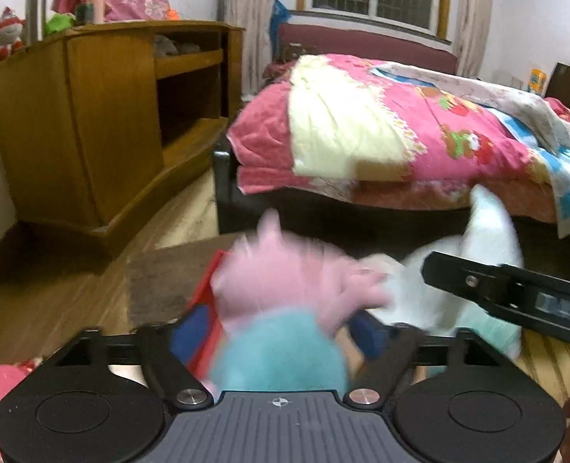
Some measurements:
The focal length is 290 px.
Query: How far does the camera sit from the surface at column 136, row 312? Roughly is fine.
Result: 34 centimetres
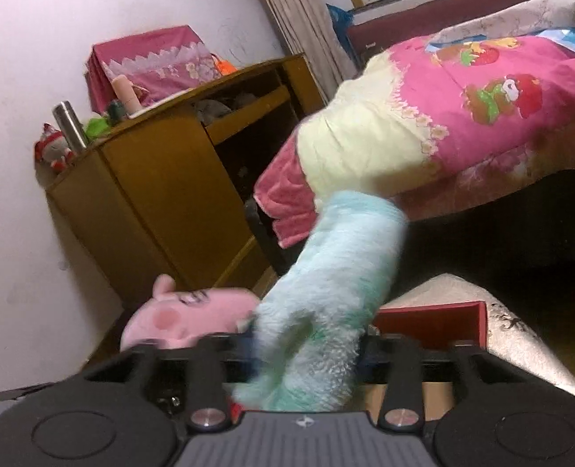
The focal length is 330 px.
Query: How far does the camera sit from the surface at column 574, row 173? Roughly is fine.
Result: 31 centimetres
